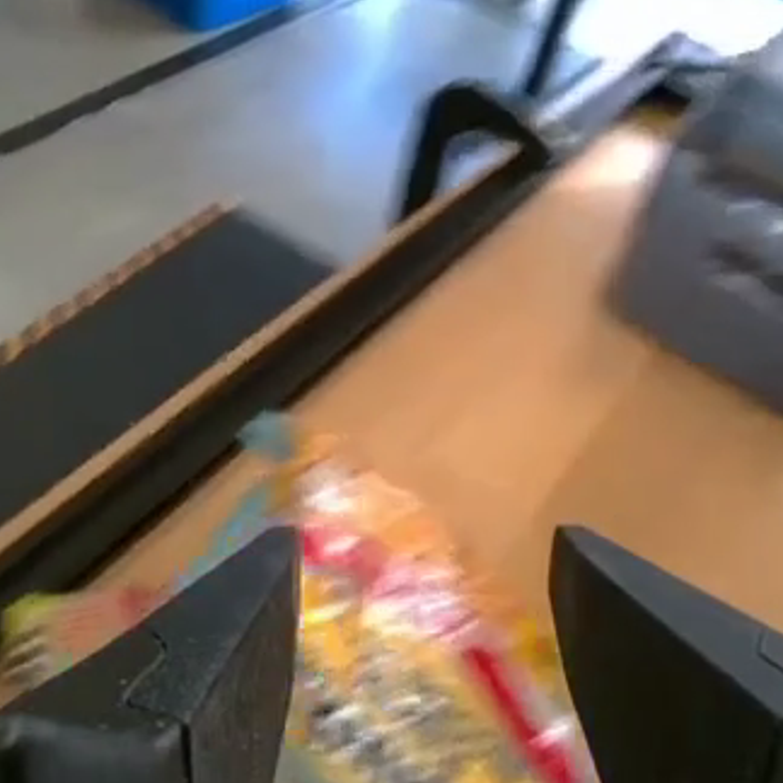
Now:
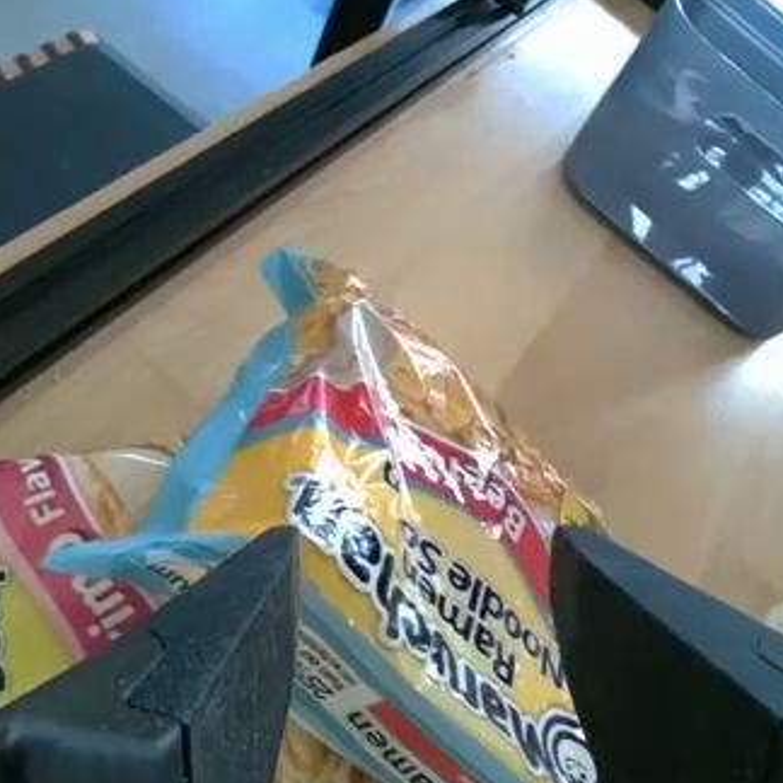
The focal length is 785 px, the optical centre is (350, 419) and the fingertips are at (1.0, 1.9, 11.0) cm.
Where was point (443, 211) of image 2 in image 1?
[494, 347]
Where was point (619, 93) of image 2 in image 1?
[650, 219]
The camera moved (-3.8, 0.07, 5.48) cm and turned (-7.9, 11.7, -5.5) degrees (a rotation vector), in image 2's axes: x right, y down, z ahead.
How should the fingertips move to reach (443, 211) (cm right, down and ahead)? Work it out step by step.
Match in image 1: (494, 347)
Lens distortion: small
With the camera's turn undone = (494, 347) rotated by (7.9, -11.7, 5.5) degrees = (345, 244)
Disparity in x = 345 - 443 = -98 px
Pixels from centre = 345 - 350 = -5 px
Depth = (focal length * move right - pixels from centre * move ahead) / disparity = (785 * (-3.8) - (-5) * 5.48) / (-98) = (-2983 - (-27.4)) / (-98) = -2955.6 / (-98) = 30.2 cm
Right of the camera = (x - centre x) * depth / focal length = (443 - 350) * 30.2 / 785 = 3.6 cm
Down from the camera = (y - centre y) * depth / focal length = (211 - 419) * 30.2 / 785 = -8.0 cm
Offset = (right, down, depth) - fingertips = (3.6, -8.0, 30.2) - (1.0, 1.9, 11.0) = (2.6, -9.9, 19.2) cm
If I closed now, would that point be between the fingertips? no
